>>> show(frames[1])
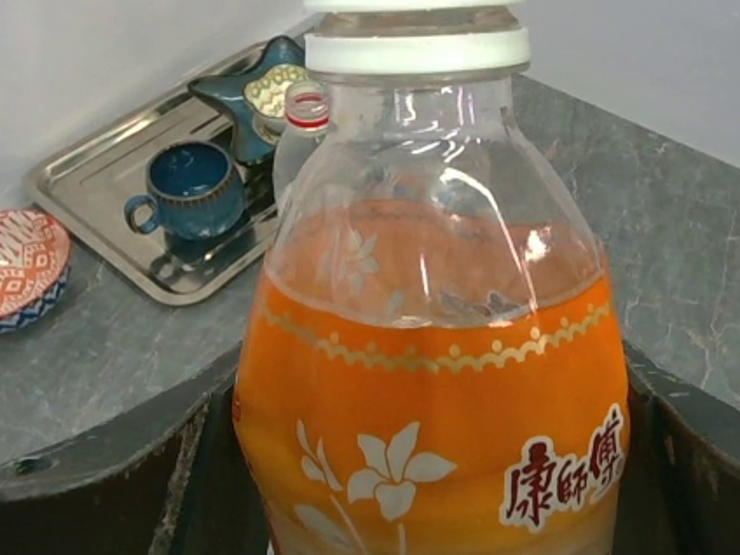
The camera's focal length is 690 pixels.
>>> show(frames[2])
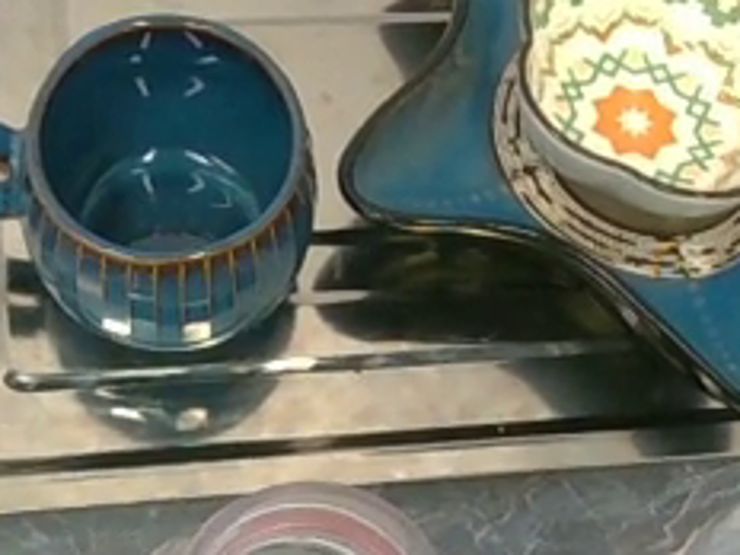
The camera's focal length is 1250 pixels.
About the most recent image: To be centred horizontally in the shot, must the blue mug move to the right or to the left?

Right

